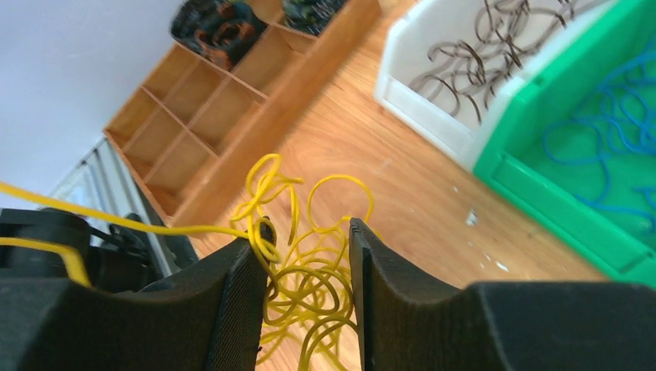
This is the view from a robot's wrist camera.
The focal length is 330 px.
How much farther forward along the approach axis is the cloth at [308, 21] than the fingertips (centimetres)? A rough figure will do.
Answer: 29 cm ahead.
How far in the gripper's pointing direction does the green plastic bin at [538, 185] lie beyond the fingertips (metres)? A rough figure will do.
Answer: Something like 0.06 m.
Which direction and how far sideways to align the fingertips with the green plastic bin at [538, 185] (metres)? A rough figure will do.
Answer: Probably 0.14 m to the right.
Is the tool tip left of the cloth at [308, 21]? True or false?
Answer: False
